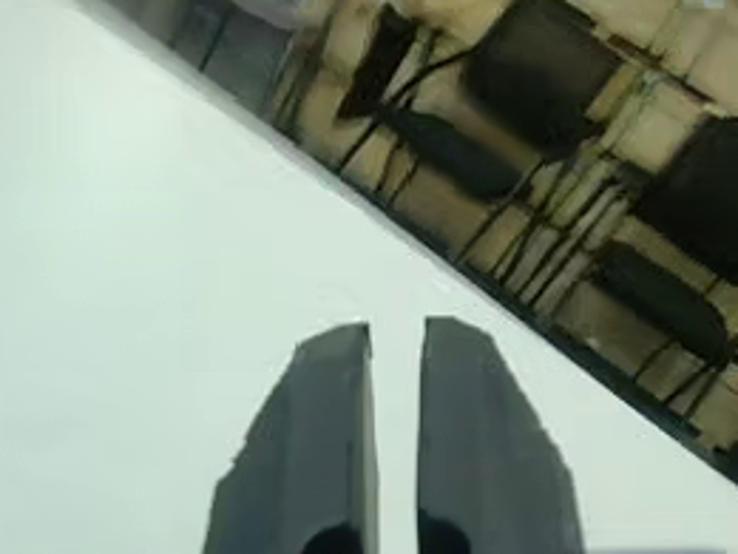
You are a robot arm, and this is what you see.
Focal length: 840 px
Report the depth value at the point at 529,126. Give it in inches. 98.6 in.
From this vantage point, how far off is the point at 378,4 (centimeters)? 256.3 cm, roughly.
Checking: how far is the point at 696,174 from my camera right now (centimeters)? I'd say 230.0 cm.
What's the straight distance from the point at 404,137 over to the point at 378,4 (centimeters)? It comes to 44.6 cm.
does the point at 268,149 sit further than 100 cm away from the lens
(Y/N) N.
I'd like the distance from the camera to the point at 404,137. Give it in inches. Approximately 94.1 in.
